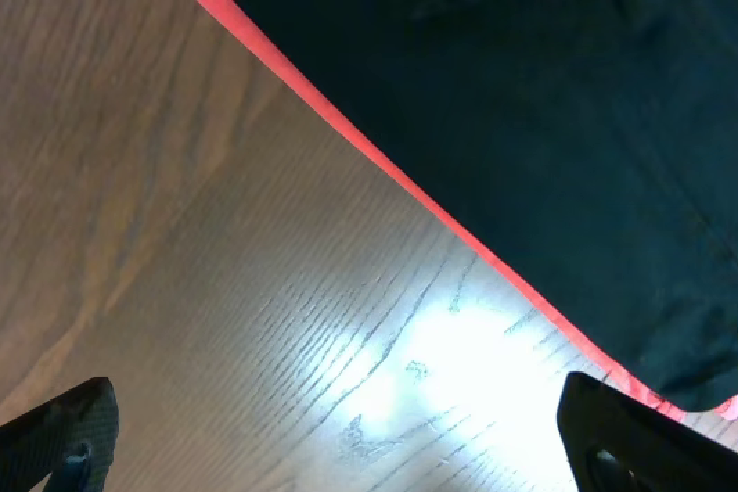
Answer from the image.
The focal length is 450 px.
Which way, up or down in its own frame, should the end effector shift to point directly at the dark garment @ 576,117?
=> up
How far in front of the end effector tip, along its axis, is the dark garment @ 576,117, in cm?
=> 19.9
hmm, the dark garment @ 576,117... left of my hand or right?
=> right
